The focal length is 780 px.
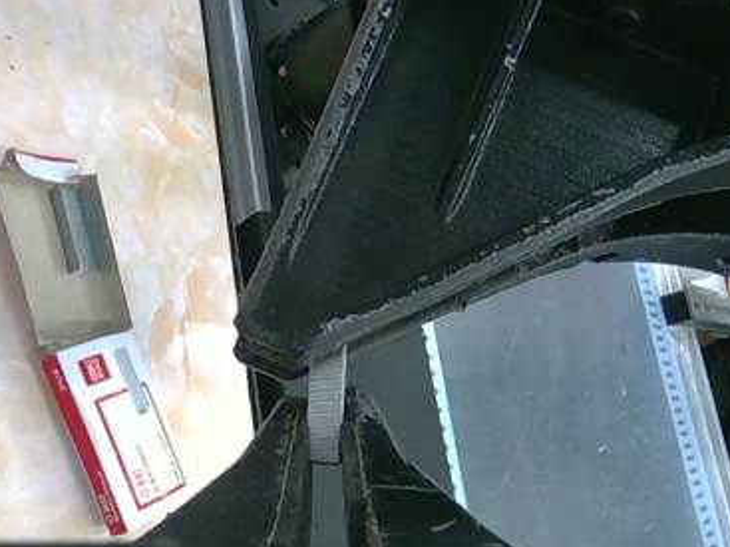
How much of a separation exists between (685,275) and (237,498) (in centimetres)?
85.1

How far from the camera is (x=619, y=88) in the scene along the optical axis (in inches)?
5.15

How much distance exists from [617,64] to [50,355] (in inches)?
8.54

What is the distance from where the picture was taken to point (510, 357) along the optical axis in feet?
1.720

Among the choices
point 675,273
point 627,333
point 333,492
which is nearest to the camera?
point 333,492

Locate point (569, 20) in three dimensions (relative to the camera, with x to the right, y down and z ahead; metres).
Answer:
(0.034, -0.042, 0.133)

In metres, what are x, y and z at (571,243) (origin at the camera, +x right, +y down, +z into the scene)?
(0.041, -0.006, 0.158)

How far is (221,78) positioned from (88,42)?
78 millimetres

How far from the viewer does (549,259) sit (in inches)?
6.15

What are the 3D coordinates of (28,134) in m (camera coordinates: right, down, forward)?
(-0.135, -0.056, 0.306)

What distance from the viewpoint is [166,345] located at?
324 mm

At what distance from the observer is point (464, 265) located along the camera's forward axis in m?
0.119

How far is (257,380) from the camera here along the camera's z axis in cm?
35.7

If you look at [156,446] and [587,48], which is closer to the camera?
[587,48]

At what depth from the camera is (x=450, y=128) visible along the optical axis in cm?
12.6

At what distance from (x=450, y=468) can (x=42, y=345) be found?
24.5 centimetres

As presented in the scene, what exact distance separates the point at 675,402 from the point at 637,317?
0.088m

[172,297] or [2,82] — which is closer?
[2,82]

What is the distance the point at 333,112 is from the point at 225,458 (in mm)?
237

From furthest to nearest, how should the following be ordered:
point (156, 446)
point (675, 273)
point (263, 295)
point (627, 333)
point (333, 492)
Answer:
point (675, 273), point (627, 333), point (333, 492), point (156, 446), point (263, 295)

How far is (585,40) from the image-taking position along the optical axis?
0.434ft

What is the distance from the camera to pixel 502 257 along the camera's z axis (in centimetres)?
12.1

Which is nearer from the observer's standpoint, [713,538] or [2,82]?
[2,82]
